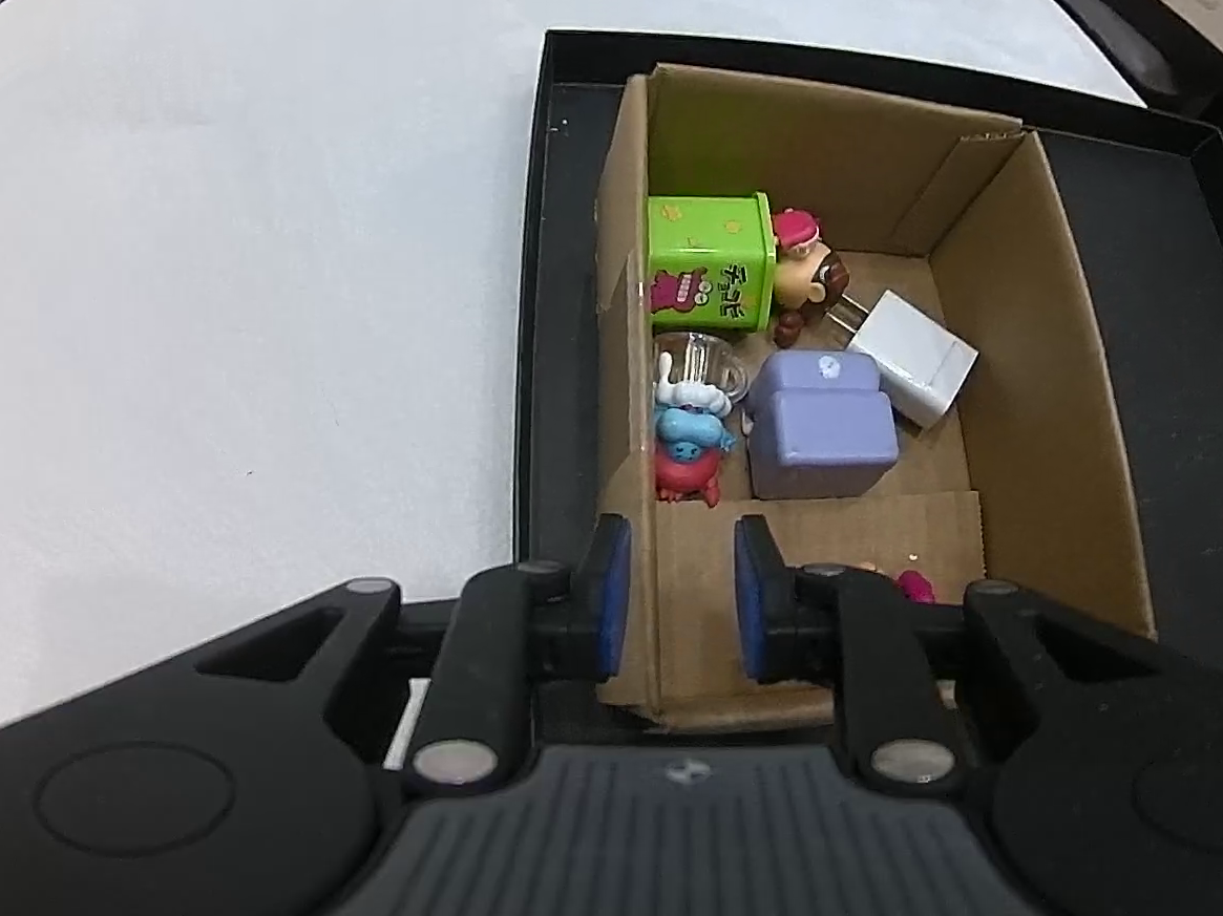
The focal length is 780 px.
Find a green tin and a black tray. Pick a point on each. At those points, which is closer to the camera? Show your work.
Green tin: pixel (710, 275), depth ~ 27.3 cm
Black tray: pixel (1208, 320), depth ~ 38.2 cm
Comparison: 27.3 < 38.2
Answer: green tin
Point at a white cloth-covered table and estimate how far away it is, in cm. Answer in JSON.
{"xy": [222, 173], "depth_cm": 32.2}
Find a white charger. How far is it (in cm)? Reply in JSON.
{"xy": [914, 357], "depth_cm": 29.7}
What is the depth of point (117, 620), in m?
0.231
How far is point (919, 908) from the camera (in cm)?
4.2
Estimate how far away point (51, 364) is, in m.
0.269
